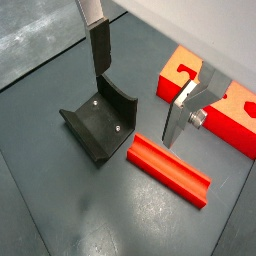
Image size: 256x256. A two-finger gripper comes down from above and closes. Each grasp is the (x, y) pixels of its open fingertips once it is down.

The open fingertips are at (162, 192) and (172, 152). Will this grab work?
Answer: Yes

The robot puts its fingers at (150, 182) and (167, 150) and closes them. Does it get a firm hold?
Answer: Yes

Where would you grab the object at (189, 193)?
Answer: [[161, 146], [173, 199]]

